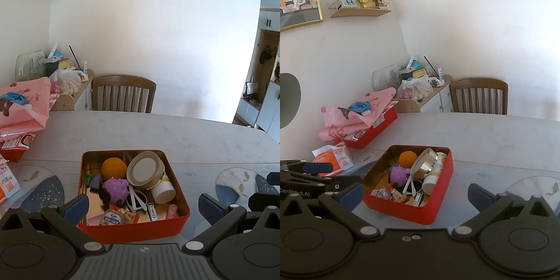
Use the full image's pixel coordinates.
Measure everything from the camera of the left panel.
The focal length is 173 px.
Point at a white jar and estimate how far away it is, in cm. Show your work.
Location: (163, 192)
Opposite edges: (152, 195), (171, 184)
Size in pixels = sqrt((171 - 152)**2 + (195 - 184)**2) = 22 px
True size ~ 4.3 cm
Depth = focal length * true size / size in pixels = 173 * 4.3 / 22 = 33.8 cm
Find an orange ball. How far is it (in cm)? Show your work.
Location: (113, 169)
Opposite edges: (101, 169), (127, 167)
Size in pixels = sqrt((127 - 101)**2 + (169 - 167)**2) = 26 px
True size ~ 5.3 cm
Depth = focal length * true size / size in pixels = 173 * 5.3 / 26 = 35.3 cm
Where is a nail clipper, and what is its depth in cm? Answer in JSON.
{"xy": [152, 211], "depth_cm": 31.7}
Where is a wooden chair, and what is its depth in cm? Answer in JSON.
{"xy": [122, 94], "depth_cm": 119.0}
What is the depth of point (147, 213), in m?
0.32
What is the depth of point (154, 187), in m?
0.33
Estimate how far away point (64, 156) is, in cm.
42.8
